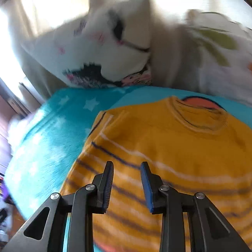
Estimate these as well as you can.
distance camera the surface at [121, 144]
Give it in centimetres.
Roughly 20.8 centimeters.
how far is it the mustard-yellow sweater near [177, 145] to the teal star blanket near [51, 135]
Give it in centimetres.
approx 30.2 centimeters
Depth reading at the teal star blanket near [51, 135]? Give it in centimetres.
About 27.7 centimeters.
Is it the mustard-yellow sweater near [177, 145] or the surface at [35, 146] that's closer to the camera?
the mustard-yellow sweater near [177, 145]
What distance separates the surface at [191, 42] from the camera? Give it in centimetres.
I'd say 19.7 centimeters.
